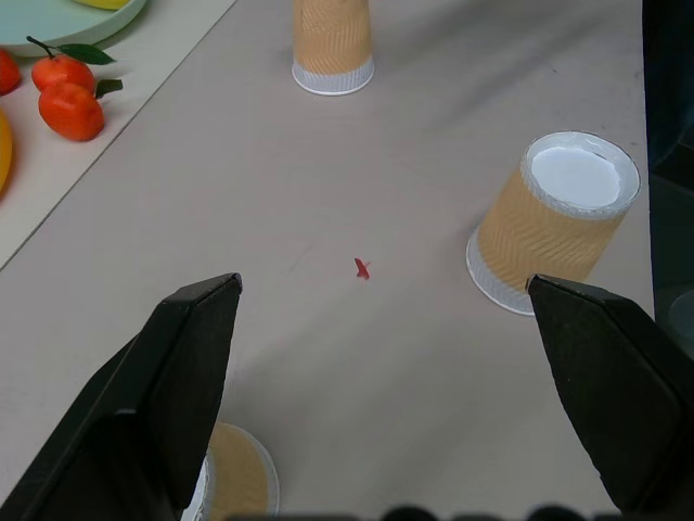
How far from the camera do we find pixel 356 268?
0.865 feet

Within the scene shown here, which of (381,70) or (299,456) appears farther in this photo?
(381,70)

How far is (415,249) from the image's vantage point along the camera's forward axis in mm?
270

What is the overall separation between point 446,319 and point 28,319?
24.7 cm

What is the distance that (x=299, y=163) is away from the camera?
1.020ft

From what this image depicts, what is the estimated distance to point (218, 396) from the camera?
8.9 centimetres

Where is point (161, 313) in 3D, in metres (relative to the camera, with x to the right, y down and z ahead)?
(-0.033, 0.009, 0.075)

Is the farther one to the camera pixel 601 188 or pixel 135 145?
pixel 135 145

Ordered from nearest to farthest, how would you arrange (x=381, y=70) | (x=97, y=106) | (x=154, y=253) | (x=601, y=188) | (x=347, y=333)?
(x=601, y=188)
(x=347, y=333)
(x=154, y=253)
(x=97, y=106)
(x=381, y=70)

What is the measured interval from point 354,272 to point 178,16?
0.340 m

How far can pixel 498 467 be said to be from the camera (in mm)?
202

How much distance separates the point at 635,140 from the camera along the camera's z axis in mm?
314

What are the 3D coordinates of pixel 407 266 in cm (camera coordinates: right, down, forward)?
(3.7, 0.2, 26.4)

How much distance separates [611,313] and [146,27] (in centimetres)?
47.5

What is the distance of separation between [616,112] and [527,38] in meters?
0.114

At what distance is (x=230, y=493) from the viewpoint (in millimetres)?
151

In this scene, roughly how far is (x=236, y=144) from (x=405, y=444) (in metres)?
0.240

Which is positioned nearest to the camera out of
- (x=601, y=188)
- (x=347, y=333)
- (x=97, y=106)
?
(x=601, y=188)

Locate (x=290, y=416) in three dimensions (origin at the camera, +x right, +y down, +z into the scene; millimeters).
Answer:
(-29, 79, 218)

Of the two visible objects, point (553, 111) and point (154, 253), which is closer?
point (154, 253)

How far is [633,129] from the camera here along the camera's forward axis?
1.050 ft

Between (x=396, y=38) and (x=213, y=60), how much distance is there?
6.61 inches

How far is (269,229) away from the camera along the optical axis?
0.922 feet
